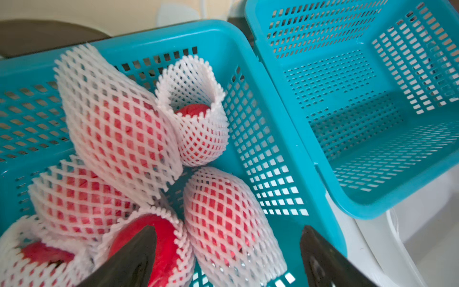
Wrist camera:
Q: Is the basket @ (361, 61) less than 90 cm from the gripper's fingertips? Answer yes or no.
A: yes
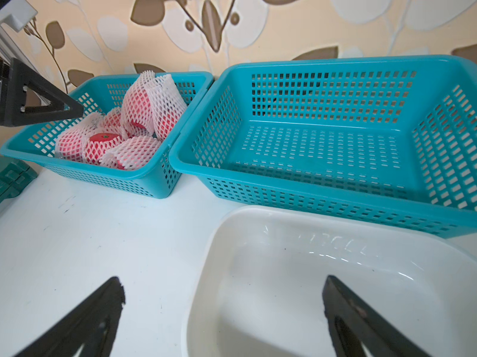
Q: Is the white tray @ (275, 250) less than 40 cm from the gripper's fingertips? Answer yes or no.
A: yes
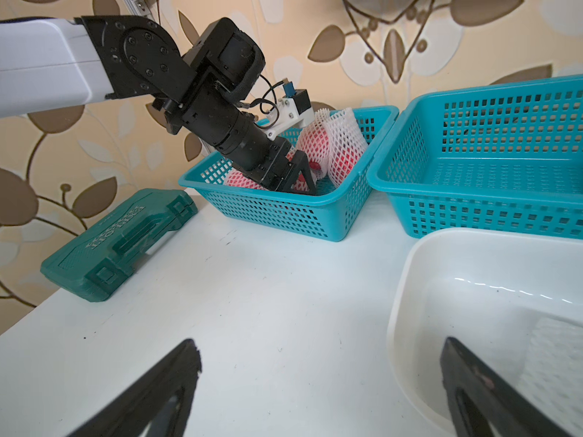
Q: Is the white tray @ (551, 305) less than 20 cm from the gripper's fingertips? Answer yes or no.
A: no
